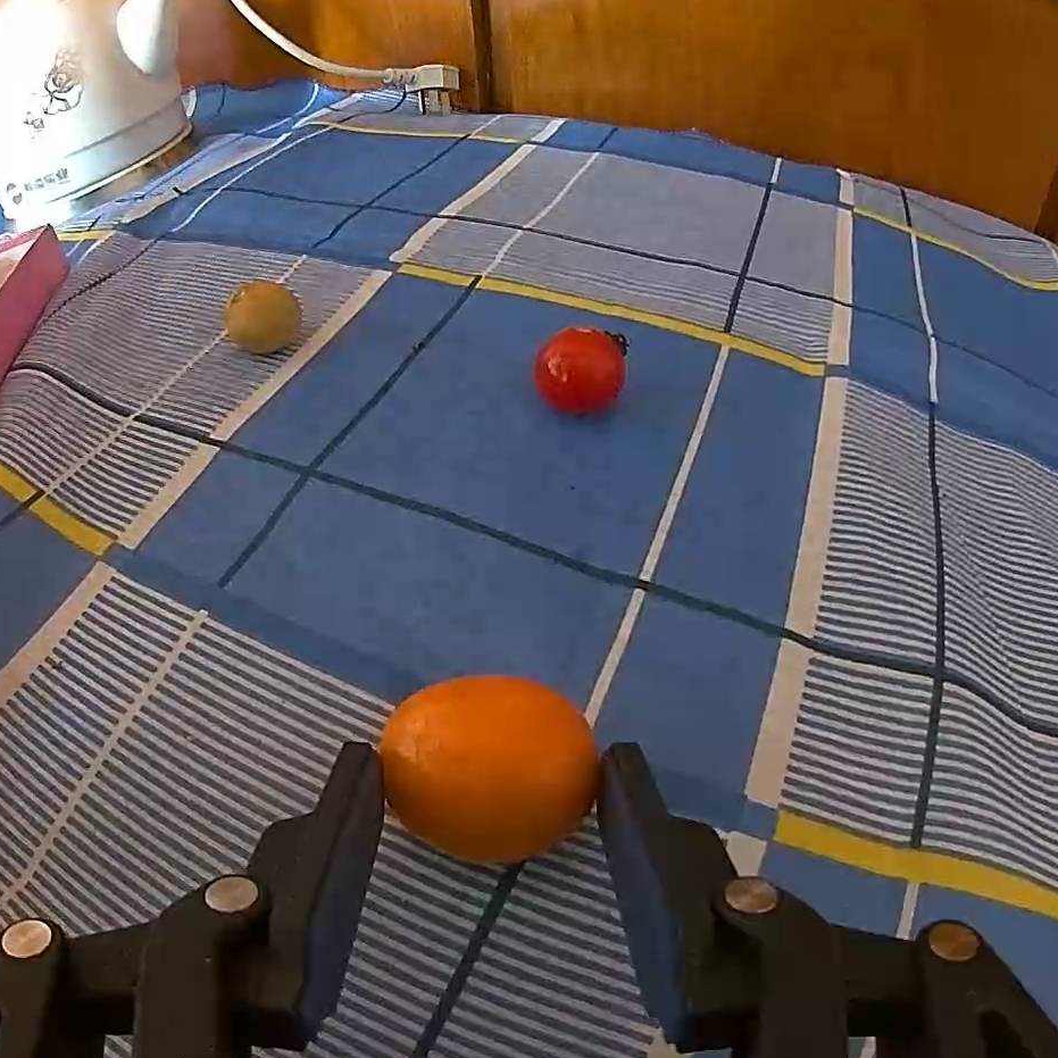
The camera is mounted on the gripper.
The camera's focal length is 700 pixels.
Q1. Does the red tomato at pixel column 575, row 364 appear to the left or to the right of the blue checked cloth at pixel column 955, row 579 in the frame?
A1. Left.

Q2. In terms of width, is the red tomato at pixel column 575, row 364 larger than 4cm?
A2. Nope.

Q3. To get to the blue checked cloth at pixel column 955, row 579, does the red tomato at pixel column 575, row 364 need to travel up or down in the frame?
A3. Down.

